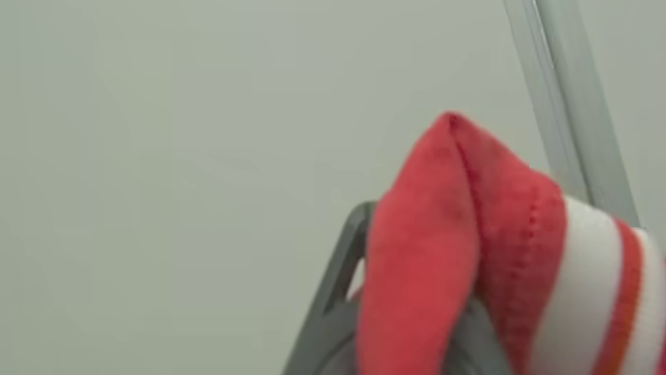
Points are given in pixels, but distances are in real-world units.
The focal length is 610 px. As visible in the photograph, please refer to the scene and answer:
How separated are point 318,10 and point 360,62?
6.0 centimetres

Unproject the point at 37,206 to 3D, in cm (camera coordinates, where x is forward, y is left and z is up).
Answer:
(52.6, 23.9, -1.6)

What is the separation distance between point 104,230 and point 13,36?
0.18 m

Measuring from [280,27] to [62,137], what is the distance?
204mm

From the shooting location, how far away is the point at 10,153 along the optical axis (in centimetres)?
53.0

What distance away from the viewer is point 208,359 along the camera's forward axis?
511 millimetres

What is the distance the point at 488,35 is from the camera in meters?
0.55

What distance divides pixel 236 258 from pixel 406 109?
0.20 meters

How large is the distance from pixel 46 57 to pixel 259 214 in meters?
0.22

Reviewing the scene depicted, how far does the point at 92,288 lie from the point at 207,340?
0.10 m

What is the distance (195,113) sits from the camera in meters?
0.54

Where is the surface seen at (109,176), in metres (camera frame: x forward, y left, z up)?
(0.530, 0.183, 0.008)

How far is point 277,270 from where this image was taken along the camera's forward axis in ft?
1.71

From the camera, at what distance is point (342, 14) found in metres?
0.55

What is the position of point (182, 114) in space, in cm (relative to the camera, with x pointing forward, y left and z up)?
(53.7, 12.6, 6.1)

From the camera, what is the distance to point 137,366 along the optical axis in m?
0.51

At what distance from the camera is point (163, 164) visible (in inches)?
20.96

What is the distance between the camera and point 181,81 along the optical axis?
0.54 m
